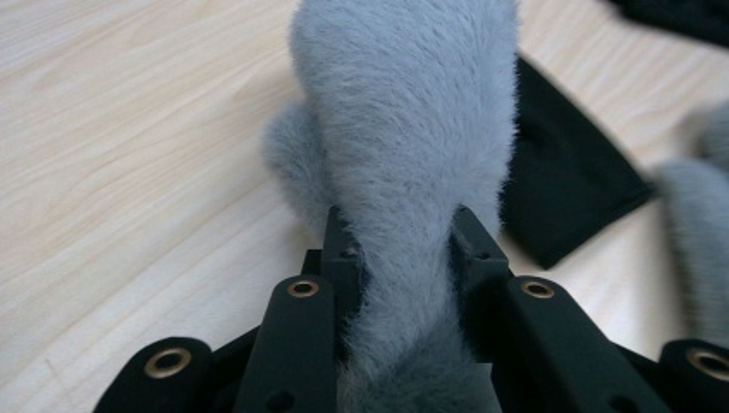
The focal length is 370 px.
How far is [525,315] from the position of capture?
0.067 m

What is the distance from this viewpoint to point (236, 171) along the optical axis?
0.580 feet

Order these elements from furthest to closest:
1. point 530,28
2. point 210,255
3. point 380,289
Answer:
point 530,28
point 210,255
point 380,289

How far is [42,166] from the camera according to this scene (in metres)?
0.168

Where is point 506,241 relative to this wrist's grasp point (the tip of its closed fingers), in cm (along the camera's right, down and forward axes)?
(5.7, 0.9, 6.2)

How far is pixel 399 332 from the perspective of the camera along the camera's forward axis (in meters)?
0.084

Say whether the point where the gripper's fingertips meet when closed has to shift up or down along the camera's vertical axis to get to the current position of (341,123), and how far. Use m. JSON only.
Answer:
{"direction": "up", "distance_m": 0.028}

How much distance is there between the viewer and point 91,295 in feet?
0.481

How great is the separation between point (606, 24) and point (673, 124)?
8.8 cm

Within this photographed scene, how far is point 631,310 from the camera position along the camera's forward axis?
0.168 m

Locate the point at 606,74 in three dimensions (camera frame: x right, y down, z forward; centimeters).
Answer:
(15.4, -8.4, 23.6)

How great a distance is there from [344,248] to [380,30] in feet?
0.173

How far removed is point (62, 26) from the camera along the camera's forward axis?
0.204 metres

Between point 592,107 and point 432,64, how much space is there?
0.180 metres

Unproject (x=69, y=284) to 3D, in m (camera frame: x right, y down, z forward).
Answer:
(-0.118, 0.031, 0.147)

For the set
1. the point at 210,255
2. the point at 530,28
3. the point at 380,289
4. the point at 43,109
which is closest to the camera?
the point at 380,289

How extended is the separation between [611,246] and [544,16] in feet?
0.550

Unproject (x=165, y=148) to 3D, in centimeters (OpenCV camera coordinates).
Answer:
(-9.5, -2.8, 17.8)

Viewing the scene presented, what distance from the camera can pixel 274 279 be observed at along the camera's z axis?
157 mm

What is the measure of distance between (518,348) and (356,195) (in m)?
0.048

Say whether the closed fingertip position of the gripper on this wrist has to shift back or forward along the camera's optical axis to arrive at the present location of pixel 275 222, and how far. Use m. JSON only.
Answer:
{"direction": "forward", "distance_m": 0.054}

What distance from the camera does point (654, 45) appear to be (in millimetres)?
255

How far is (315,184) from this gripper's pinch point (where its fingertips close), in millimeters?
29

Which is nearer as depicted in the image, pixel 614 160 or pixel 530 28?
pixel 614 160

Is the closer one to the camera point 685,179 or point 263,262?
point 263,262

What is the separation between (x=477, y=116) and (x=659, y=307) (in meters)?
0.146

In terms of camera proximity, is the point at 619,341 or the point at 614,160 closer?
the point at 619,341
